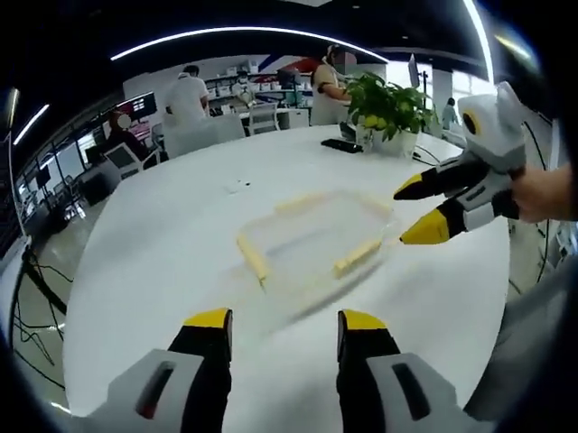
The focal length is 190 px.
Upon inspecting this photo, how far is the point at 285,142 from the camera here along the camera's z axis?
80.3 cm

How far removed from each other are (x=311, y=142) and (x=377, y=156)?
0.978 ft

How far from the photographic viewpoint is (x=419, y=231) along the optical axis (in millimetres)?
142

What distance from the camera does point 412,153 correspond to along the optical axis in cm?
58.3

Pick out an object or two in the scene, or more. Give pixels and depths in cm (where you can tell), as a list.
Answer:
- potted plant (388, 94): 48.1 cm
- clear plastic container (314, 240)
- white round table (163, 244): 29.9 cm
- dark phone (342, 145): 68.3 cm

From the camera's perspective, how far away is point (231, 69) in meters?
4.004

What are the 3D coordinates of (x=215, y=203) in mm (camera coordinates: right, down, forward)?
(-155, -45, 398)

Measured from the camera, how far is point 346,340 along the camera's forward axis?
2.88 inches

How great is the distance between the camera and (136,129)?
2.035 m

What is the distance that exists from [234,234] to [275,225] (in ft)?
0.234

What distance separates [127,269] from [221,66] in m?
5.966

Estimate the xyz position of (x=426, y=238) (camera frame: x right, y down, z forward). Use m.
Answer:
(0.128, 0.013, 0.139)

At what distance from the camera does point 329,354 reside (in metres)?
0.154

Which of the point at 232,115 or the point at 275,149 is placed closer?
the point at 275,149

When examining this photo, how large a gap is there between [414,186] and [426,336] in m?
0.180

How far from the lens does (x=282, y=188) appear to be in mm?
429

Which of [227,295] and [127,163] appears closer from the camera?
[227,295]

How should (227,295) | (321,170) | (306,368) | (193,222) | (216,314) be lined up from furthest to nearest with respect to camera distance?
(321,170)
(193,222)
(227,295)
(306,368)
(216,314)
